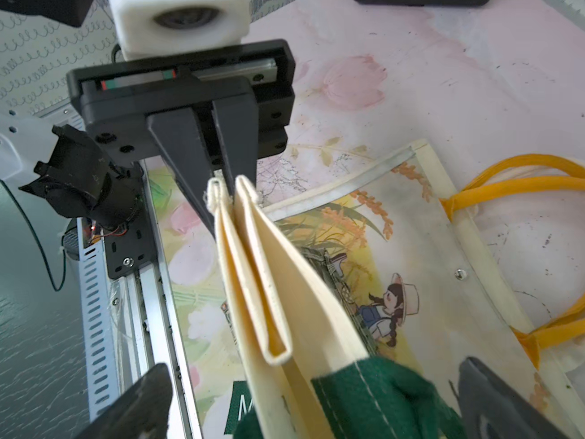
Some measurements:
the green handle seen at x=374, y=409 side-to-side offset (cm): right 1.8
